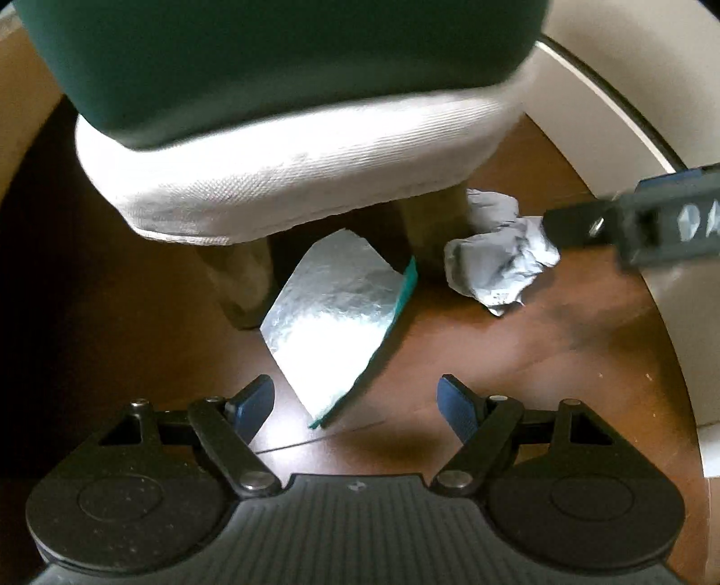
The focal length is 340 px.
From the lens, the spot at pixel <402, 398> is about twenty-two centimetres away.
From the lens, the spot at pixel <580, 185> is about twenty-eight centimetres away.
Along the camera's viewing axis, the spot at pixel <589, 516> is four centimetres out.
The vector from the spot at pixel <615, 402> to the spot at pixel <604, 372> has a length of three centimetres.
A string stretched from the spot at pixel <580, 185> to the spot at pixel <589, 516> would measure thirty-five centimetres.
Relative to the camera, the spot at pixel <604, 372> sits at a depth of twenty-one centimetres.
